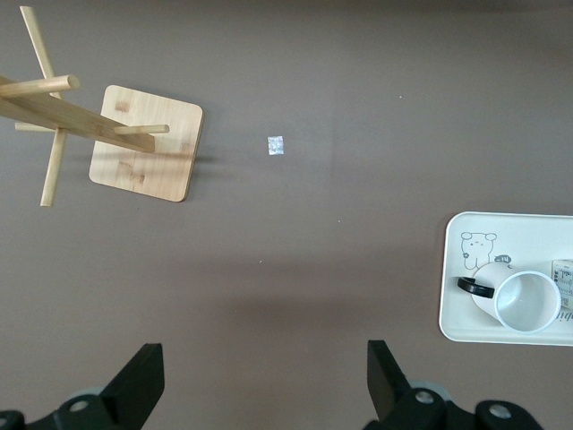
Input: I'd like the distance from the camera to the surface at 345,184. (Unit: cm) A rough figure will do.
Output: 57 cm
Input: how far apart the surface at 369,133 and the surface at 345,184
(Unit: cm) A rough figure will do.
Output: 9 cm
Input: The surface at 137,367 is how far from the camera, in cm? A rough figure will do.
Output: 13 cm
Input: camera to the surface at 291,376 distance pls
(Unit: cm) A rough figure will do.
Output: 60 cm
Input: Can you tell how far the surface at 421,317 is from the camera, in cm? A rough figure will do.
Output: 59 cm
Input: Range to the surface at 63,253, in cm? A rough figure will do.
Output: 58 cm
